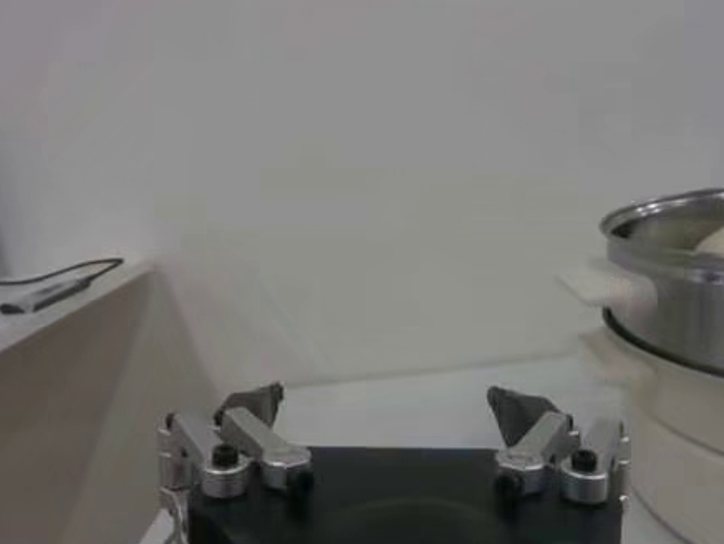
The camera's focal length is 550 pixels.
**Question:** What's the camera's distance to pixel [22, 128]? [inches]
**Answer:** 27.8 inches.

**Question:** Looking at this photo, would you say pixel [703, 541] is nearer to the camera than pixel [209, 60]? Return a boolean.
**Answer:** True

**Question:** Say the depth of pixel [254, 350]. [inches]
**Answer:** 29.5 inches.

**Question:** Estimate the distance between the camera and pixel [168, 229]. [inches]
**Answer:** 28.3 inches.

